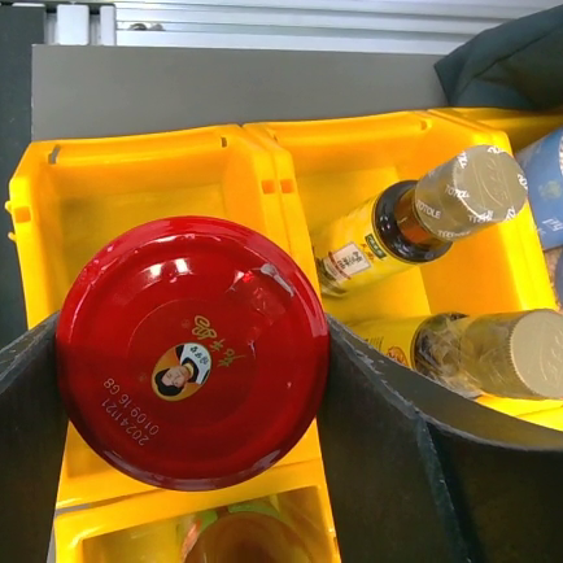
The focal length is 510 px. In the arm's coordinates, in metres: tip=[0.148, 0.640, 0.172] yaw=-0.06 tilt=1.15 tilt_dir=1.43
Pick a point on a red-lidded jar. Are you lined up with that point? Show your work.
Red-lidded jar: at (195, 332)
Where the gripper would land if lowered straight down: (194, 324)
Gap right in the picture ≈ -0.006 m
Gap up in the picture ≈ -0.006 m
Picture right, in the arm's axes = (cos(yaw), sin(yaw)) = (cos(-0.06), sin(-0.06)) = (0.998, -0.060)
Picture up, in the arm's axes = (-sin(yaw), cos(yaw)) = (0.060, 0.998)
Move = gap right × picture right + gap up × picture up = -0.006 × (0.998, -0.060) + (-0.006) × (0.060, 0.998) = (-0.006, -0.006) m
Goal = tip + move = (0.148, 0.640) + (-0.006, -0.006) = (0.142, 0.634) m
Length of the move = √((-0.006)² + (-0.006)²) = 0.008 m
Lined up (within 0.02 m)? 0.008 < 0.02, so yes
